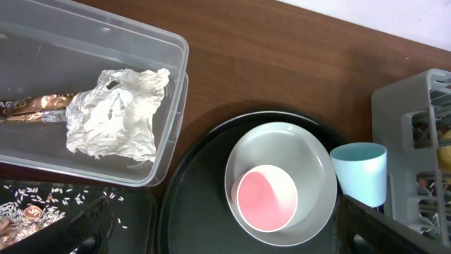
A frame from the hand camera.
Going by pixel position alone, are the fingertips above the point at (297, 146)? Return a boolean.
False.
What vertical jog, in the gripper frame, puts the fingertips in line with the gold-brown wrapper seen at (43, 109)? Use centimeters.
It's 3.6 centimeters down in the gripper's frame.
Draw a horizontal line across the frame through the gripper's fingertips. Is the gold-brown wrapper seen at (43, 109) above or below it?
The gold-brown wrapper seen at (43, 109) appears above the gripper's fingertips in the frame.
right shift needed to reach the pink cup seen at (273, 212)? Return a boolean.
True
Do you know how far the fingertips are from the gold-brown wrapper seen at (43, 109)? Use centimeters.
approx 31.7 centimeters
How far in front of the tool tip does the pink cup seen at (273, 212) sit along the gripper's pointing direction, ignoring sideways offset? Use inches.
Something like 5.6 inches.
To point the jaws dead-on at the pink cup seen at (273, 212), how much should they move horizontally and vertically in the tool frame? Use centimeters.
The gripper should go 6.0 centimeters right and 15.1 centimeters down.
